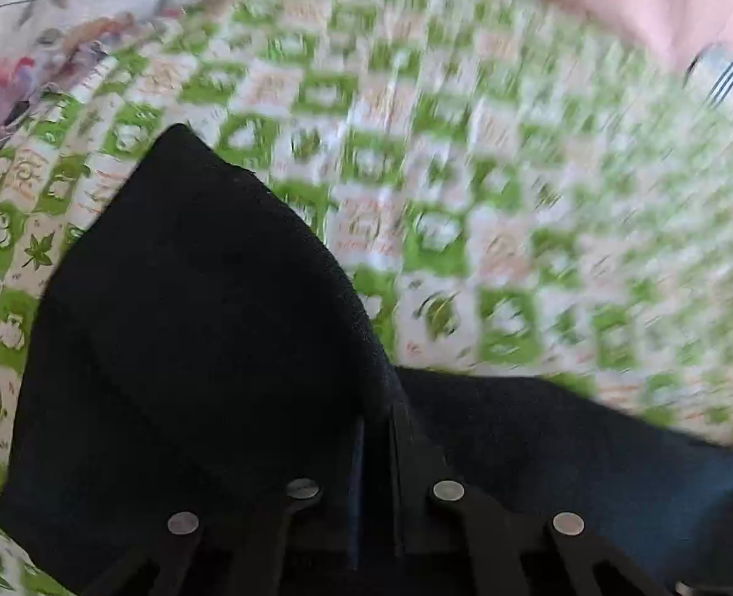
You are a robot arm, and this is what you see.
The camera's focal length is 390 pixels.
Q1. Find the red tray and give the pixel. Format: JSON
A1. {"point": null}

Q2. Work out how far point (437, 357) is from the camera's viewpoint. [cm] Format: JSON
A2. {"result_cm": 19.1}

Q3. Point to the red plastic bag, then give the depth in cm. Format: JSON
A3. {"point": null, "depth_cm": null}

Q4. Where in the image do you see a green-and-white checked bed sheet, and how far from the camera (in cm)? Format: JSON
A4. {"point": [446, 156], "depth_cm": 23.5}

Q5. What's the range from the camera to the black pants at (181, 332) in cm? Format: JSON
A5. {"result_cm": 14.9}

